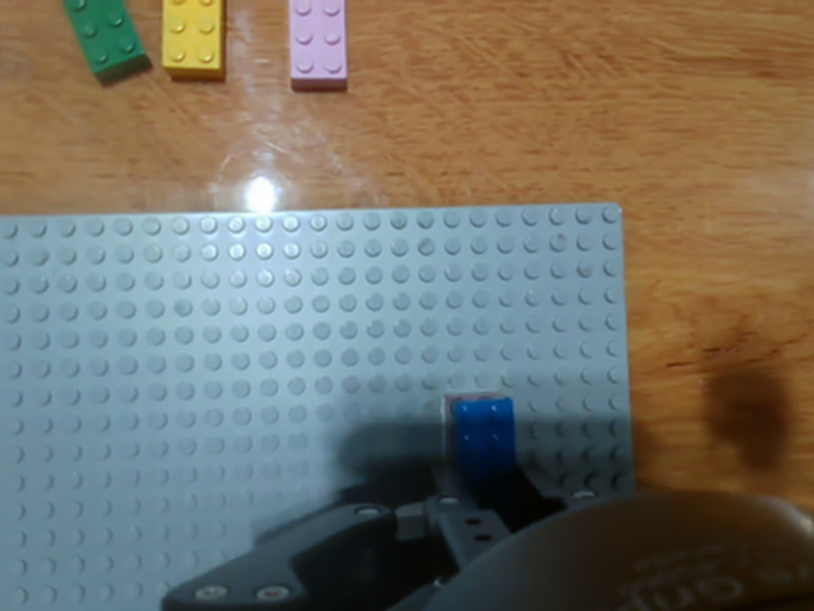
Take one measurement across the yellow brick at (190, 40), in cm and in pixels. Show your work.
Actual size ≈ 1.8 cm
Endpoints: (161, 40), (224, 40)
Size in the image = 224 - 161 = 63 px
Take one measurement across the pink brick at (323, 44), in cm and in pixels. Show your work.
Actual size ≈ 1.5 cm
Endpoints: (290, 44), (345, 44)
Size in the image = 345 - 290 = 55 px
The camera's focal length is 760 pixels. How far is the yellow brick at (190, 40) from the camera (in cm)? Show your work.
Depth = focal length · actual size / size in the image = 760 · 1.8 / 63 = 21.7 cm
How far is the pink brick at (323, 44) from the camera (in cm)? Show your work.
Depth = focal length · actual size / size in the image = 760 · 1.5 / 55 = 20.7 cm
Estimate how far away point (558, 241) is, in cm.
23.0
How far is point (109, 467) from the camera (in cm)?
22.1
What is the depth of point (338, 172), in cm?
22.9
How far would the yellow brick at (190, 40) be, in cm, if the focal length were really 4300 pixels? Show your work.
Depth = focal length · actual size / size in the image = 4300 · 1.8 / 63 = 122.9 cm
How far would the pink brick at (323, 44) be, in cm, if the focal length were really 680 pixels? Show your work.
Depth = focal length · actual size / size in the image = 680 · 1.5 / 55 = 18.5 cm
